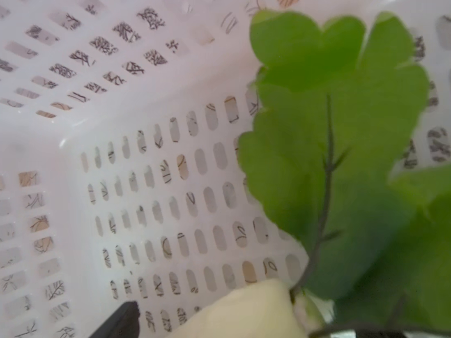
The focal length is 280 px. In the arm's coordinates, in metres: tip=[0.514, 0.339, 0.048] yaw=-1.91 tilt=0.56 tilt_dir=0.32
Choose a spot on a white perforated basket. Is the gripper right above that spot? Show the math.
White perforated basket: pixel (58, 104)
Spot straight below the gripper: (245, 318)
Offset right in the image ≈ -0.093 m
Offset up in the image ≈ 0.073 m
Image right, in the arm's axes = (cos(yaw), sin(yaw)) = (cos(-1.91), sin(-1.91)) = (-0.333, -0.943)
Image up, in the arm's axes = (-sin(yaw), cos(yaw)) = (0.943, -0.333)
Move = offset right · image right + offset up · image up = -0.093 · (-0.333, -0.943) + 0.073 · (0.943, -0.333) = (0.100, 0.063) m
Target = tip + move = (0.514, 0.339) + (0.100, 0.063) = (0.614, 0.402) m
Distance to move = √(0.100² + 0.063²) = 0.118 m
Lined up (within 0.02 m)? 0.118 ≥ 0.02, so no
